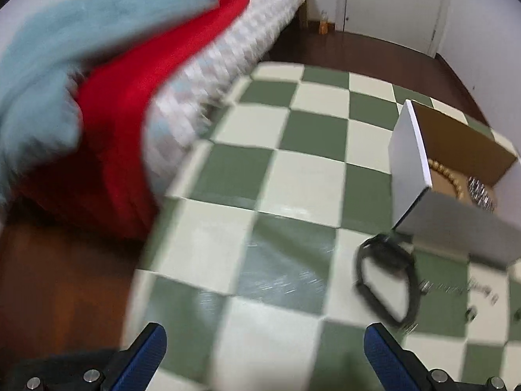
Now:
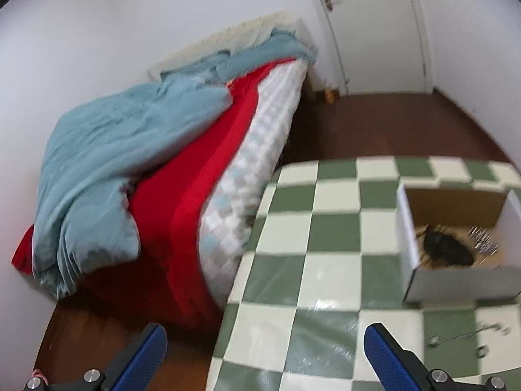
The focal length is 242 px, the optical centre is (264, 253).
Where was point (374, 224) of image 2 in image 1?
[364, 138]
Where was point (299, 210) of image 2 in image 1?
[274, 105]
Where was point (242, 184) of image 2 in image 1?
[210, 73]
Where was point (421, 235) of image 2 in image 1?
hidden
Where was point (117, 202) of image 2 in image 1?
[60, 85]
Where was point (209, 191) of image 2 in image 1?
[169, 73]
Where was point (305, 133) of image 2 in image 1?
[287, 54]
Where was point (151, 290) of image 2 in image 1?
[88, 191]
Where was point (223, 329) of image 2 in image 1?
[159, 232]
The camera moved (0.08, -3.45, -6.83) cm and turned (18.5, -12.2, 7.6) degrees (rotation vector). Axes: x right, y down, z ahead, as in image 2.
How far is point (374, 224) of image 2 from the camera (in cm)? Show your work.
Same point in image 1: (364, 138)
Lens distortion: too large to triangulate
Estimated depth ≈ 32.4 cm
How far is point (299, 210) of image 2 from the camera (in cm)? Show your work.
Same point in image 1: (274, 105)
Lens distortion: too large to triangulate
Estimated depth ≈ 39.0 cm
